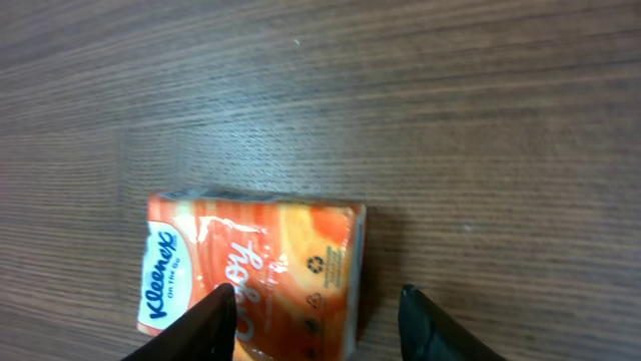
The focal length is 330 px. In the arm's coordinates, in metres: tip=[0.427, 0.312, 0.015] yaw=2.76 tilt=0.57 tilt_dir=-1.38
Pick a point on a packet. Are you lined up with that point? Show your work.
Packet: at (272, 244)
Going straight down, the gripper lands at: (316, 299)
Error right in the picture ≈ -0.011 m
Error up in the picture ≈ 0.016 m
Picture right, in the arm's axes = (cos(yaw), sin(yaw)) = (cos(2.76), sin(2.76)) = (-0.928, 0.372)
Picture up, in the arm's axes = (-sin(yaw), cos(yaw)) = (-0.372, -0.928)
Move = error right × picture right + error up × picture up = -0.011 × (-0.928, 0.372) + 0.016 × (-0.372, -0.928) = (0.004, -0.019) m
Goal = tip + move = (0.427, 0.312) + (0.004, -0.019) = (0.431, 0.293) m
Distance to move = √(0.004² + (-0.019)²) = 0.019 m
Lined up (within 0.02 m)? 0.019 < 0.02, so yes
